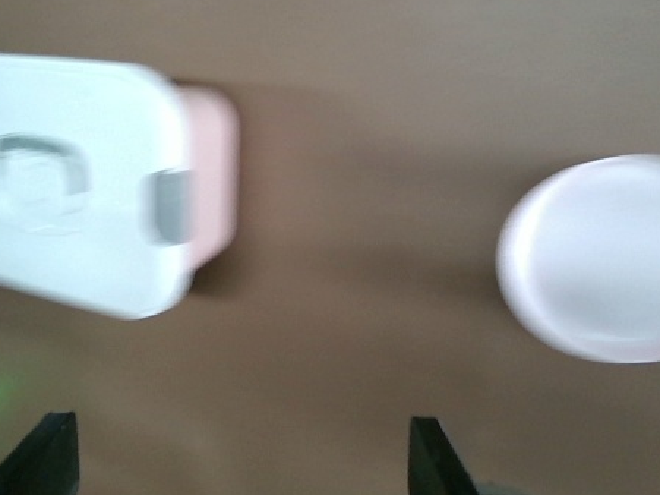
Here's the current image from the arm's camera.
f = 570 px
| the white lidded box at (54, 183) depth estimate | 0.531 m |
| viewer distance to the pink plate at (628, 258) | 0.514 m |
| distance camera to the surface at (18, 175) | 0.545 m |
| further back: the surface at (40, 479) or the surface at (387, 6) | the surface at (387, 6) |
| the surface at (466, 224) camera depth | 0.560 m |
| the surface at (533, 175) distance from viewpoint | 0.526 m |
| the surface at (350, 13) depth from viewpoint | 0.542 m |
